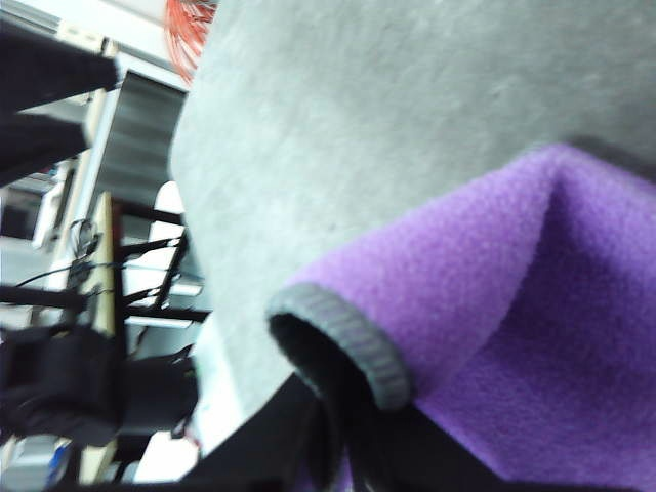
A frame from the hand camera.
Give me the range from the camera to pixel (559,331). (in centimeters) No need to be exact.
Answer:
about 14 cm
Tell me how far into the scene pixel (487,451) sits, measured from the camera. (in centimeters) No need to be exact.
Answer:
about 15 cm
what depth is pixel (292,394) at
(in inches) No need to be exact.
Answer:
about 4 in
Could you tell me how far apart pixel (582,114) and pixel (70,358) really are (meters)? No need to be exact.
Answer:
about 0.38 m
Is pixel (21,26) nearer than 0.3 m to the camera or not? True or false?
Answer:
true
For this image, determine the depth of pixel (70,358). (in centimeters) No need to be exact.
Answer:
about 36 cm
